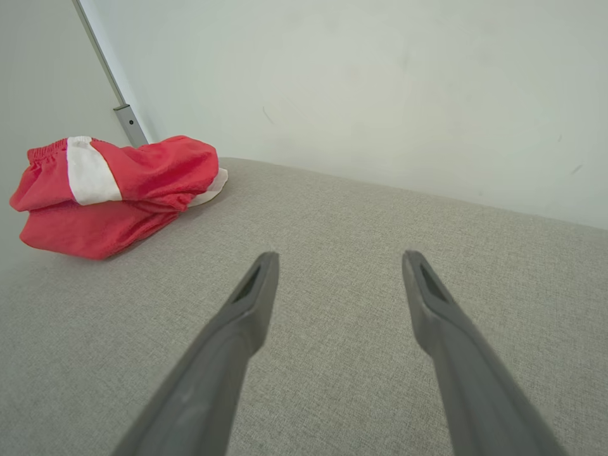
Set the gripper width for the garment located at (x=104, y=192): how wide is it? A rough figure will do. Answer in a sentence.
It measures about 11 centimetres.

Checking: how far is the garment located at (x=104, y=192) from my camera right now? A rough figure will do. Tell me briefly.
30 centimetres, roughly.

